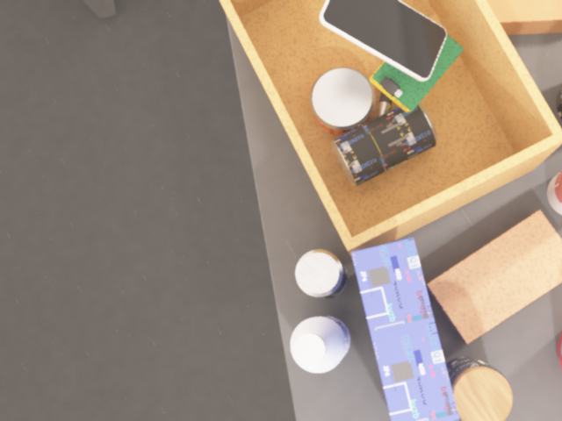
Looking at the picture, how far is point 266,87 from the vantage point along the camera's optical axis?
79.3 cm

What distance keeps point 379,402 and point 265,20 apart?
0.529 metres

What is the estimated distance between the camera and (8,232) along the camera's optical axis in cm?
190.2

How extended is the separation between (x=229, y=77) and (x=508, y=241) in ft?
3.813

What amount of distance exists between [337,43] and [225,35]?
3.246ft

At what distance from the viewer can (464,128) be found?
36.35 inches

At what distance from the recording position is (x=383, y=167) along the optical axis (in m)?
0.883

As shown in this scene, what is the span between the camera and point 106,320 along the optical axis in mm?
1834

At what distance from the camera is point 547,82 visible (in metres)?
0.920

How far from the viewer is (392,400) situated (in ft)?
1.985

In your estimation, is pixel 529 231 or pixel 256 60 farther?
pixel 529 231

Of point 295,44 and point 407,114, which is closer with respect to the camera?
point 407,114

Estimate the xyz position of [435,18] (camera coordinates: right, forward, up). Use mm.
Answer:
(208, 949, 257)

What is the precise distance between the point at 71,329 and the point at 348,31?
1.311 m

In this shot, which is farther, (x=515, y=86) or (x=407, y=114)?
(x=407, y=114)

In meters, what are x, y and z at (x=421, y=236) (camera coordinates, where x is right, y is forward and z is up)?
(0.181, 0.915, -0.033)

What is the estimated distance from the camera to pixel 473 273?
86.5 centimetres
